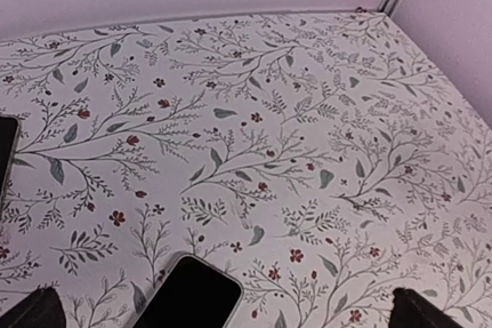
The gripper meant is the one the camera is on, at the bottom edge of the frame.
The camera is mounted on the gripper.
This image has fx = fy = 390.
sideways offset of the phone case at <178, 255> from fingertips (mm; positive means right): -46
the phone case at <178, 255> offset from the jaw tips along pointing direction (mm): 220
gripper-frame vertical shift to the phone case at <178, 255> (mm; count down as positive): 201
